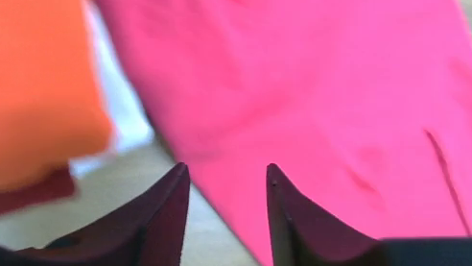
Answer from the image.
With the gripper as reference, the pink cloth at (291,36) sits to the right.
To be level with the pink cloth at (291,36), the gripper must still advance 12.0 centimetres.
